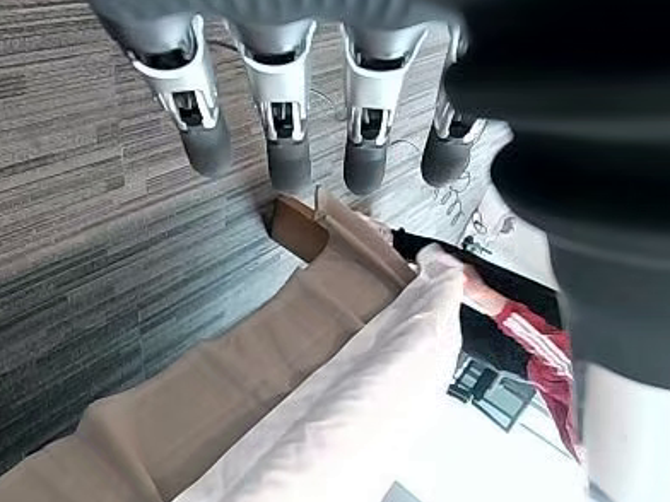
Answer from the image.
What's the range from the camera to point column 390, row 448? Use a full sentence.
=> In this image, the depth of point column 390, row 448 is roughly 0.858 m.
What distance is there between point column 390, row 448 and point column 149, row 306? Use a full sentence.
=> Between point column 390, row 448 and point column 149, row 306, the distance is 0.588 m.
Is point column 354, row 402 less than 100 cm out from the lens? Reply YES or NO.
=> YES
